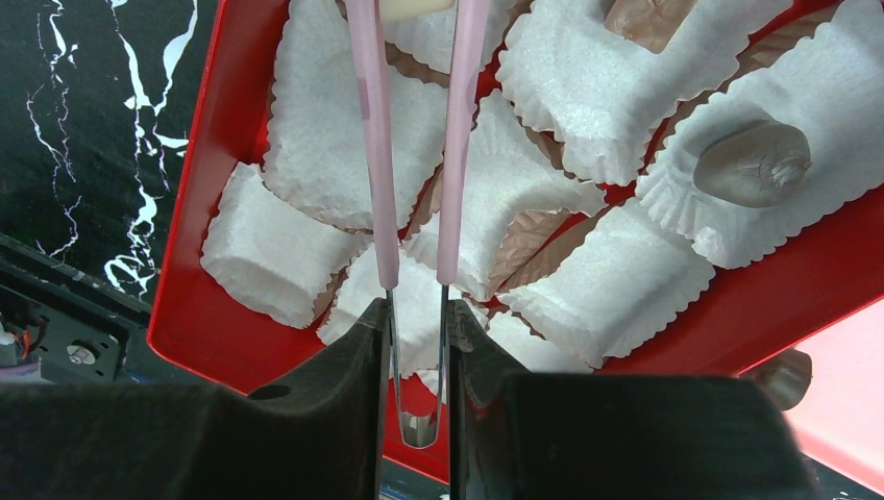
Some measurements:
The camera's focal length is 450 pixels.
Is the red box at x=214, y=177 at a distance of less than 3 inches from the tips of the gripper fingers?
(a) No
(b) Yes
a
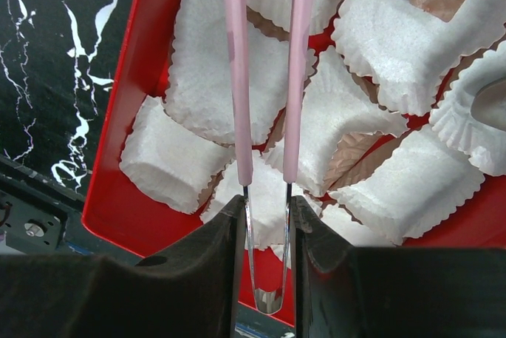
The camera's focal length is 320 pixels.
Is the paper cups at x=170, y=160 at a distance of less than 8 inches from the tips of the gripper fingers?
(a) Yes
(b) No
a
